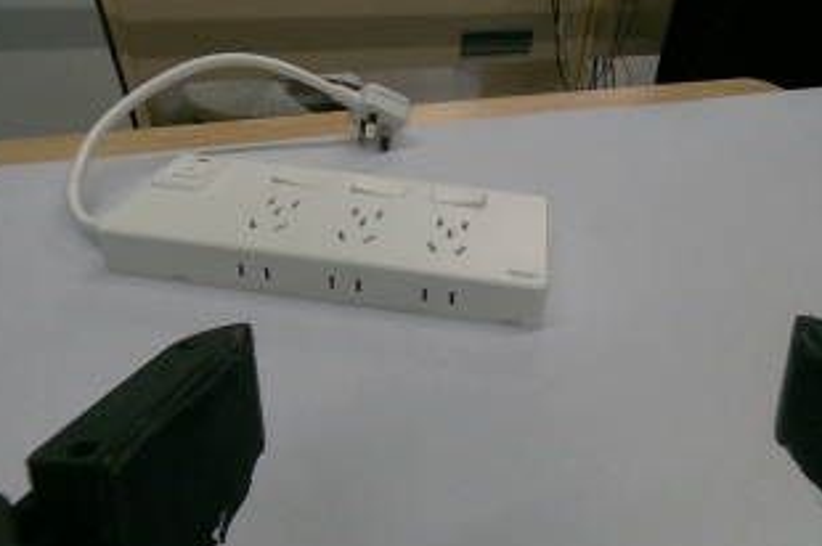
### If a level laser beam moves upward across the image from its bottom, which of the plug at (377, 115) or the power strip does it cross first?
the power strip

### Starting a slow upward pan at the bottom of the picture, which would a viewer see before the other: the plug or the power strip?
the power strip

